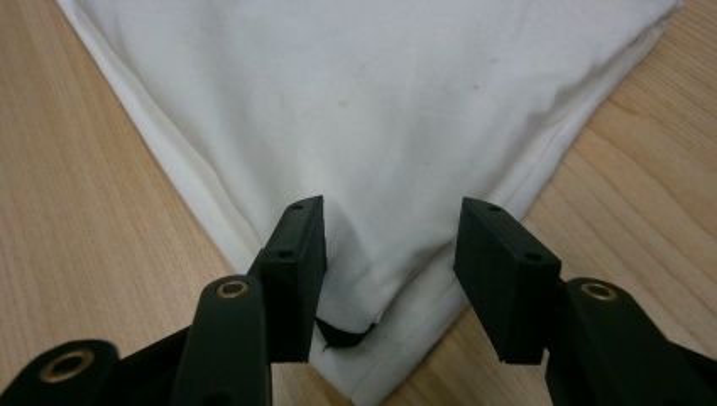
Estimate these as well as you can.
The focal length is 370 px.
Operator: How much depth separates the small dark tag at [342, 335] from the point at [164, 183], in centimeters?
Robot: 4.1 cm
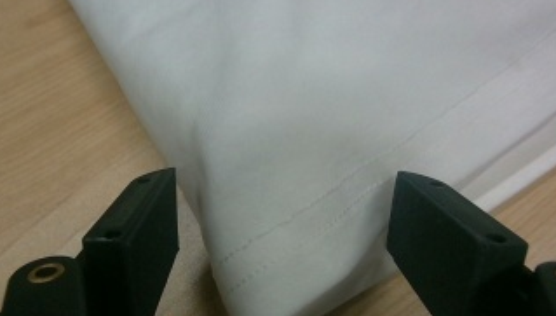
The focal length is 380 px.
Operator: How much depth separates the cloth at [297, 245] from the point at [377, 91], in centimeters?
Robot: 2.5 cm
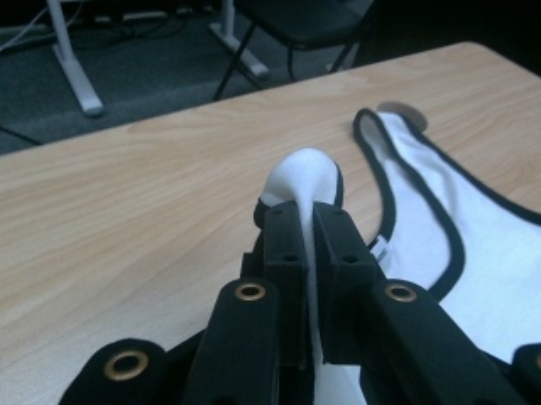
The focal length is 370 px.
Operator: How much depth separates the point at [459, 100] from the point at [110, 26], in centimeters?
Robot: 138.7 cm
